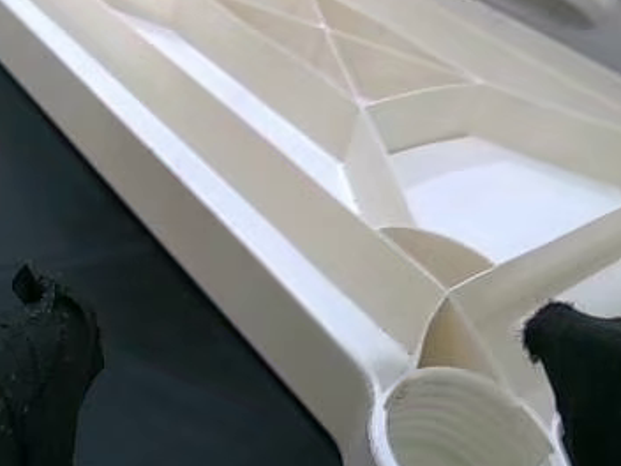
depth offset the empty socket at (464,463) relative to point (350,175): -119 millimeters
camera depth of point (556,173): 395 millimeters
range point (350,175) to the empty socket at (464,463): 152 millimeters
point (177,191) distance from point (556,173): 227 millimeters
